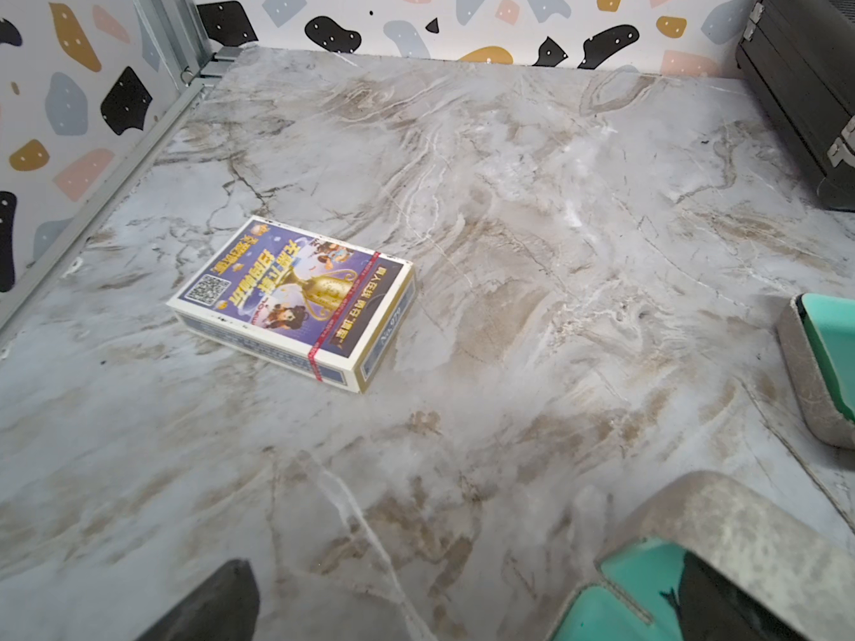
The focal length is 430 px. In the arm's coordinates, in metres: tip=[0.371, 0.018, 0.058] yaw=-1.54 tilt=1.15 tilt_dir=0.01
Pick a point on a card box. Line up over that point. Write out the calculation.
Card box: pixel (292, 301)
Going straight down, the gripper lands at: (459, 616)
Gap right in the image ~ -0.072 m
Gap up in the image ~ 0.104 m
Image right, in the arm's axes = (cos(yaw), sin(yaw)) = (cos(-1.54), sin(-1.54)) = (0.031, -1.000)
Image up, in the arm's axes = (-sin(yaw), cos(yaw)) = (1.000, 0.031)
Move = gap right * image right + gap up * image up = -0.072 * (0.031, -1.000) + 0.104 * (1.000, 0.031) = (0.102, 0.075) m
New position = tip + move = (0.371, 0.018) + (0.102, 0.075) = (0.473, 0.093) m
Length of the move = sqrt(0.102**2 + 0.075**2) = 0.127 m
Lined up already (within 0.02 m)? 0.127 >= 0.02, so no
